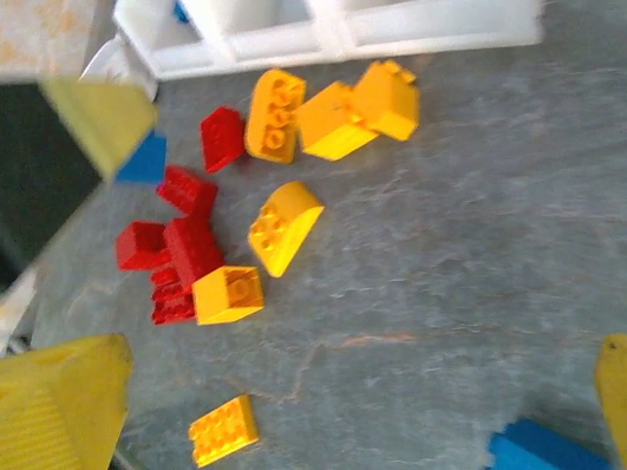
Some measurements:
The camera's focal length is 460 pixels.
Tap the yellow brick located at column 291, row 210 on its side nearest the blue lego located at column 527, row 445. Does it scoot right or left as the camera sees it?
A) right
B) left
B
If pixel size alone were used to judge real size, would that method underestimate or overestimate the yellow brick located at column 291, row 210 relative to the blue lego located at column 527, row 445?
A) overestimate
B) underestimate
B
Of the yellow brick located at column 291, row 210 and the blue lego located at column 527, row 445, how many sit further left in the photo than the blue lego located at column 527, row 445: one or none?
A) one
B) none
A
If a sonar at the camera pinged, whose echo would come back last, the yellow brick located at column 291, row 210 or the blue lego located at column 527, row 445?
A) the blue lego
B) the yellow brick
B
